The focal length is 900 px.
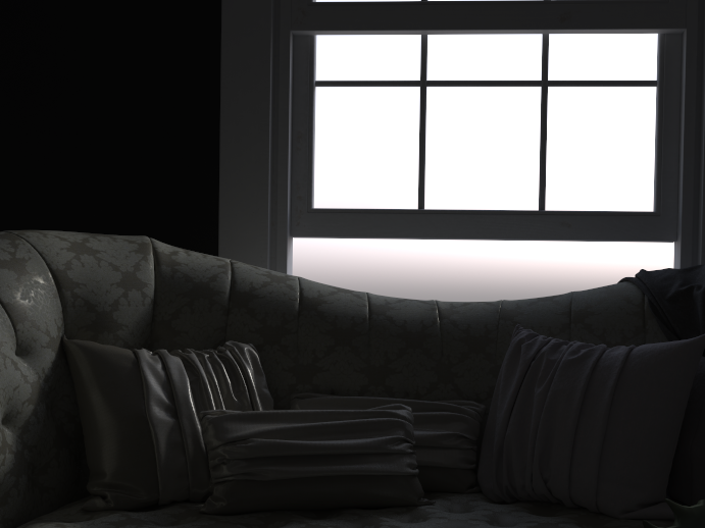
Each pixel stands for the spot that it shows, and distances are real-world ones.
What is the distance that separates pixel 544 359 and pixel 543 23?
1.37 meters

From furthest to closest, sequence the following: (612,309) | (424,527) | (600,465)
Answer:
1. (612,309)
2. (600,465)
3. (424,527)

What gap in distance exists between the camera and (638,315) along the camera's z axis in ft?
8.24

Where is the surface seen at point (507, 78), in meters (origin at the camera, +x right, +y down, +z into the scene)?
(0.55, -0.65, 3.23)

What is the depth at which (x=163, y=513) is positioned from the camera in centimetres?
208

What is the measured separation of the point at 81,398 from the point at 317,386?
644mm

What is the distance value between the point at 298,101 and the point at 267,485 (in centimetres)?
165

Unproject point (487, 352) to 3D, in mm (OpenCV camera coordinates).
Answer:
(385, 252, 2559)

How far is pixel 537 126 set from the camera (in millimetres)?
3211

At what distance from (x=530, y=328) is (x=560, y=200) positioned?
2.52 ft

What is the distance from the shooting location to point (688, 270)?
2590mm

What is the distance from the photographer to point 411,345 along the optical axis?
8.49 ft

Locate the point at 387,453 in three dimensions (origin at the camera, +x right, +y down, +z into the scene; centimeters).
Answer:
(8, 46, 216)

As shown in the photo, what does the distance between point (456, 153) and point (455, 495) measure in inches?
54.9

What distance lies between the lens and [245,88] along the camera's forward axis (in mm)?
3240

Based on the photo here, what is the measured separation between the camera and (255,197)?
10.6 ft

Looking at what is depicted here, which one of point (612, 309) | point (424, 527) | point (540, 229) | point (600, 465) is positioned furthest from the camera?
point (540, 229)

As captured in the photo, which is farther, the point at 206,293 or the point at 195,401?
the point at 206,293

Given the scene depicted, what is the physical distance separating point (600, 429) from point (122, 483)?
1133 millimetres

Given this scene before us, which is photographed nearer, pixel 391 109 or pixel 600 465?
pixel 600 465

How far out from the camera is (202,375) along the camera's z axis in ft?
7.65

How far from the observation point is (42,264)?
2.38 metres

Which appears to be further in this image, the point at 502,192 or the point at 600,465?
the point at 502,192
